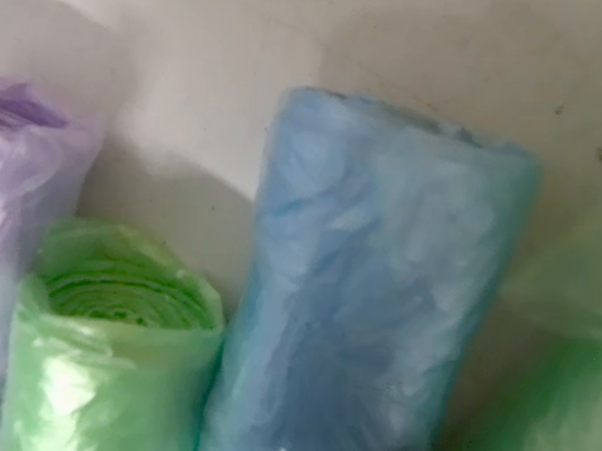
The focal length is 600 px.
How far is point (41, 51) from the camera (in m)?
0.12
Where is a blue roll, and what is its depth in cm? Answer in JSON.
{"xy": [393, 201], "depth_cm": 8.5}
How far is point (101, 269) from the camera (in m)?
0.12
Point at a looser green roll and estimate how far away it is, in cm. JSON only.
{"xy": [88, 374], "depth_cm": 10.0}
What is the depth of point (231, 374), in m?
0.10
